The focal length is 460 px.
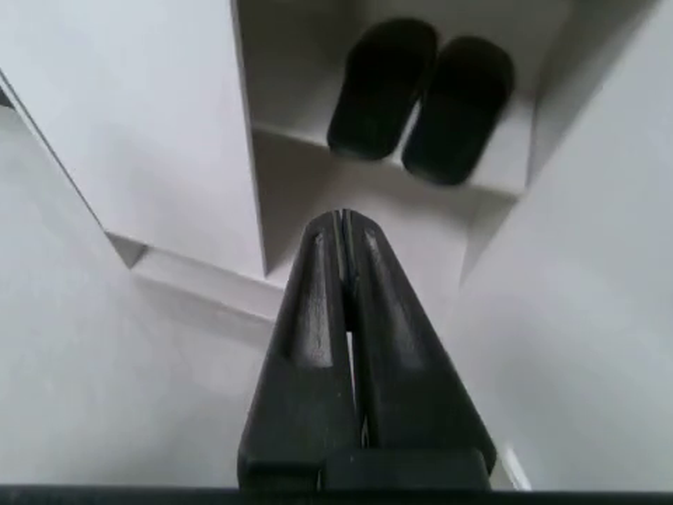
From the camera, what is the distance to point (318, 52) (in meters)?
0.49

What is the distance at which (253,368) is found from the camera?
0.67m

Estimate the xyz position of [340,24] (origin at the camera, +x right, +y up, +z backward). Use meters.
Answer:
(0.003, 0.246, -0.490)

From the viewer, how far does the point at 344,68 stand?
0.47 metres

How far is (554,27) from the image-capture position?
0.44 metres

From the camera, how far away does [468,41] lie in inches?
18.26

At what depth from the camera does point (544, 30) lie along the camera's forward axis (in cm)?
44.3

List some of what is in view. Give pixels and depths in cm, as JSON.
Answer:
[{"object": "black slippers", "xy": [419, 89], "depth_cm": 44.1}]

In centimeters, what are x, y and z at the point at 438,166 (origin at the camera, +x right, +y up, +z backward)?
(9.0, 7.7, -41.2)

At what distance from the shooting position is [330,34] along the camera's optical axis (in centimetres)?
49.0

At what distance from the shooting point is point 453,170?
411mm
